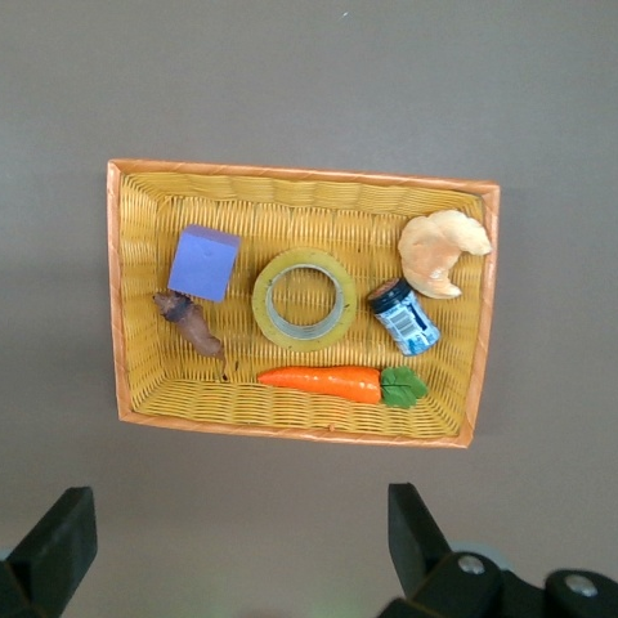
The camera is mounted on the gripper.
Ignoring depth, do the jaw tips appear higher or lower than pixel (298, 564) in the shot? In the shot, the jaw tips appear higher than pixel (298, 564).
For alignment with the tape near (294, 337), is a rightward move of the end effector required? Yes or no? Yes
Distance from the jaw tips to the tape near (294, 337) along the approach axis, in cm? The approach depth from the fingertips to the tape near (294, 337) is about 38.6 cm.
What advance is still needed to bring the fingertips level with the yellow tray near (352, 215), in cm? The forward distance from the fingertips along the gripper's pointing direction to the yellow tray near (352, 215) is 40.8 cm.
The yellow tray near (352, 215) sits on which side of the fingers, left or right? Relative to the end effector, the yellow tray near (352, 215) falls on the right.
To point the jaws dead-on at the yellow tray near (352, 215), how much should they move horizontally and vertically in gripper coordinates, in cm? To line the gripper up with the yellow tray near (352, 215) in its own frame, it should move 10.0 cm to the right and 12.0 cm up.
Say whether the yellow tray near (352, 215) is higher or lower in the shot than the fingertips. In the shot, the yellow tray near (352, 215) appears higher than the fingertips.
